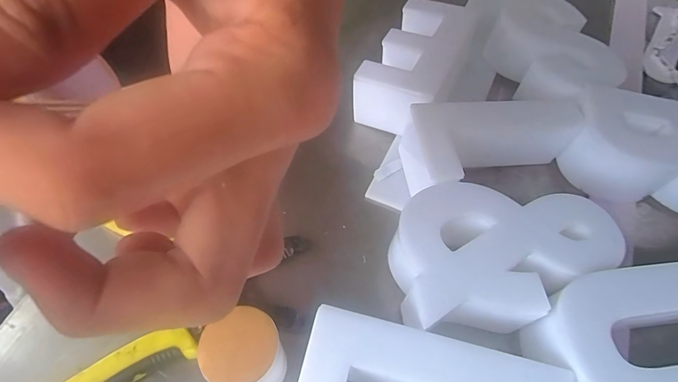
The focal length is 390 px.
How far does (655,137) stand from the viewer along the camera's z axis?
244mm

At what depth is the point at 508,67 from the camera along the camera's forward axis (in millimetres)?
317

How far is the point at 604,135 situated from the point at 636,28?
0.784ft

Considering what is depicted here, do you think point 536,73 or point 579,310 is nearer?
point 579,310

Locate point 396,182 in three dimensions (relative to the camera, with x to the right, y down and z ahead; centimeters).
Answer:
(3.9, -0.5, 26.1)

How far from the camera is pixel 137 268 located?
0.08 metres

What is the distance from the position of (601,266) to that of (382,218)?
116mm

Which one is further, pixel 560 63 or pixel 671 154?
pixel 560 63

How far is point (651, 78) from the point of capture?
0.33 metres

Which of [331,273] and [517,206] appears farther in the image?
[331,273]

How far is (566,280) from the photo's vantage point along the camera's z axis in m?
0.19

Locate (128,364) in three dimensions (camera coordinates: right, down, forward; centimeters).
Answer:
(-10.1, 8.3, 18.6)

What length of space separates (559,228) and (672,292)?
5.7 centimetres

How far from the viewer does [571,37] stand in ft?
0.99

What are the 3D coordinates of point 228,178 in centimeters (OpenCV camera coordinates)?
(-2.6, -0.3, 9.0)

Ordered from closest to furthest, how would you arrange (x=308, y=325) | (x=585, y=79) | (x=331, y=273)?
(x=308, y=325), (x=331, y=273), (x=585, y=79)

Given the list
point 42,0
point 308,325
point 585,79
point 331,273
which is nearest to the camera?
point 42,0

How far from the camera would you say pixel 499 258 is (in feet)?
0.63

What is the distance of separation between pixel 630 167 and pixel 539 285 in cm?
10.9

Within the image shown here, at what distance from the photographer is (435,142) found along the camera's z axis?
0.752 ft

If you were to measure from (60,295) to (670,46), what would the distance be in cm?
48.1

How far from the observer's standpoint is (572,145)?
0.26m

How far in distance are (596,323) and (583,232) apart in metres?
0.05
